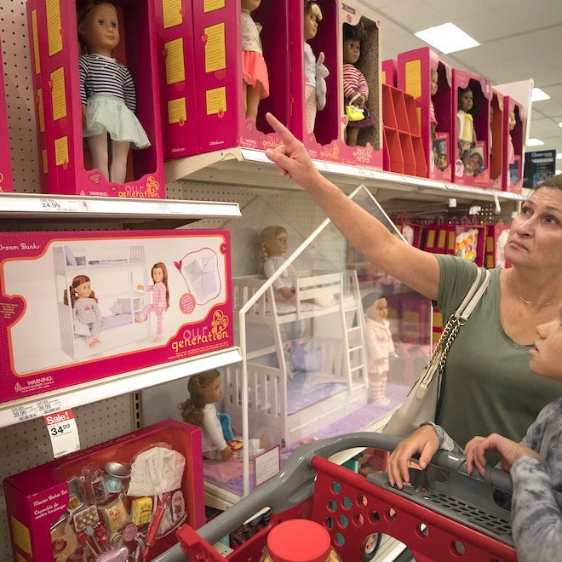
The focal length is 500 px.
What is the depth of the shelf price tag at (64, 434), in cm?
102.0
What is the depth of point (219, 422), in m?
1.678
